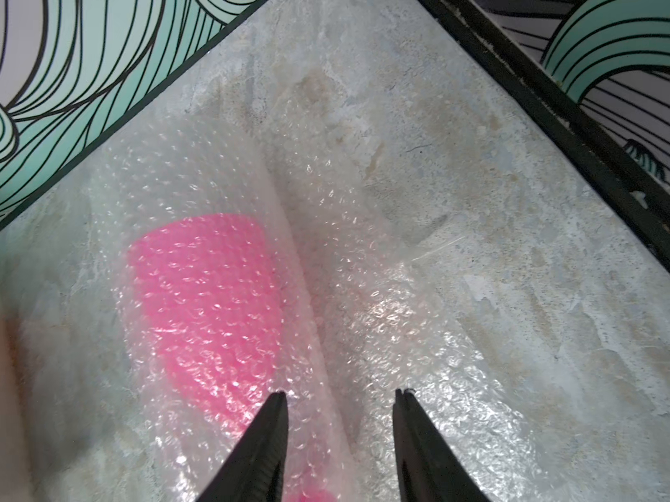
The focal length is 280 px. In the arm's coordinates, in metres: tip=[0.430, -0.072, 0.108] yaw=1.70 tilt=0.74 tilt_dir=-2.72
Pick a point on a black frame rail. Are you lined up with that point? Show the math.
Black frame rail: at (604, 143)
Where the gripper would land if lowered straight down: (372, 365)
Offset right in the image ≈ 0.162 m
Offset up in the image ≈ 0.139 m
Image right, in the arm's axes = (cos(yaw), sin(yaw)) = (cos(1.70), sin(1.70)) = (-0.129, 0.992)
Image up, in the arm's axes = (-sin(yaw), cos(yaw)) = (-0.992, -0.129)
Move = offset right × image right + offset up × image up = 0.162 × (-0.129, 0.992) + 0.139 × (-0.992, -0.129) = (-0.159, 0.143) m
New position = tip + move = (0.430, -0.072) + (-0.159, 0.143) = (0.271, 0.071) m
Distance to move = √((-0.159)² + 0.143²) = 0.214 m
Lined up (within 0.02 m)? 0.214 ≥ 0.02, so no
